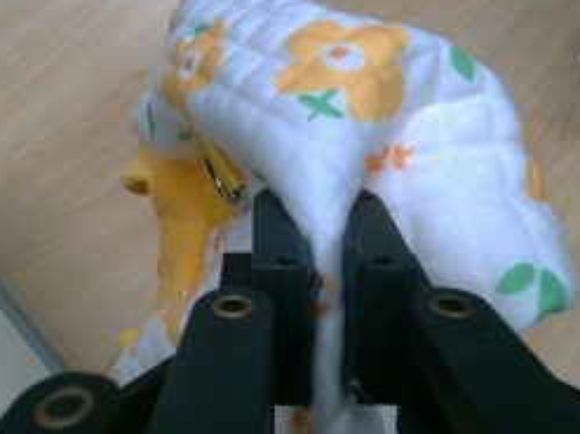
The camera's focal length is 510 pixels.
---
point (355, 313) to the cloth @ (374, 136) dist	0.04 metres.
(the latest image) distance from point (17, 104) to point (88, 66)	0.06 metres.
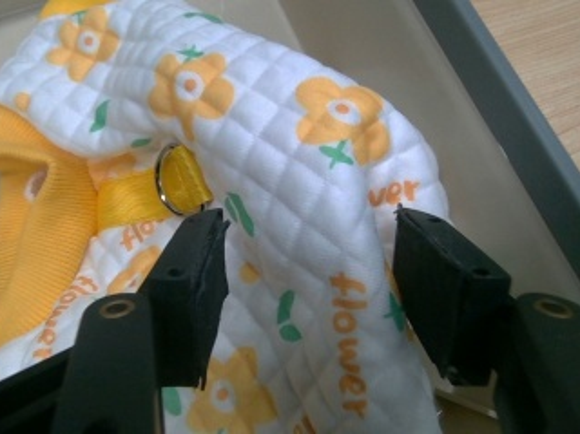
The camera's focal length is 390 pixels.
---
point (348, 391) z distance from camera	0.09 metres.
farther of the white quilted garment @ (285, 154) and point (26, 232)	Point (26, 232).
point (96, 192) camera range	0.15 metres.
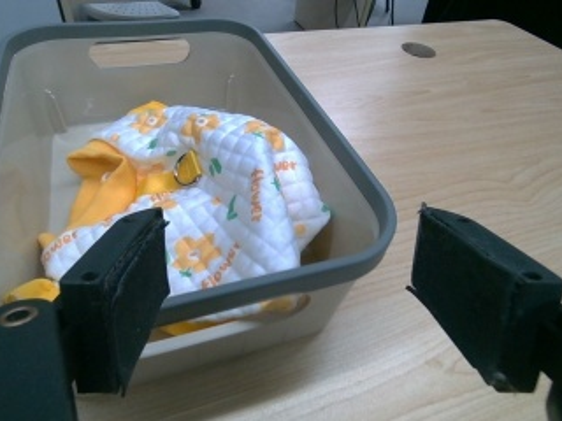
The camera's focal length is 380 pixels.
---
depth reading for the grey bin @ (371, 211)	0.20 metres.
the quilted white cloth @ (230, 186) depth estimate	0.22 metres.
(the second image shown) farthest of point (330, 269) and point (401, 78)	Point (401, 78).
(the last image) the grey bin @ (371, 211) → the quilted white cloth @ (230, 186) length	0.08 metres.
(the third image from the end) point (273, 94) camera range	0.09 metres.
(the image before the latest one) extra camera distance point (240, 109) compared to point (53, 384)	0.04 metres.
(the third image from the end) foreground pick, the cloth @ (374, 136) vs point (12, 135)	The cloth @ (374, 136).
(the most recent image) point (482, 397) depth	0.22 metres.
